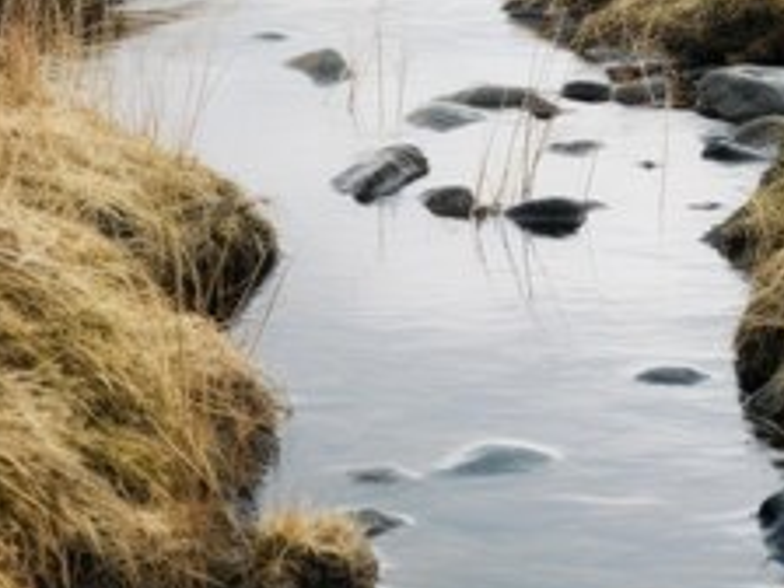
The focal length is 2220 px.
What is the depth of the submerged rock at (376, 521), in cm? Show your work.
Edge pixels: (351, 510), (409, 527)
Real span ≈ 23.0 cm
Span in the image = √((409 - 351)² + (527 - 510)²) = 60 px
Depth = focal length × real span / span in the image = 2220 × 23.0 / 60 = 851.0 cm
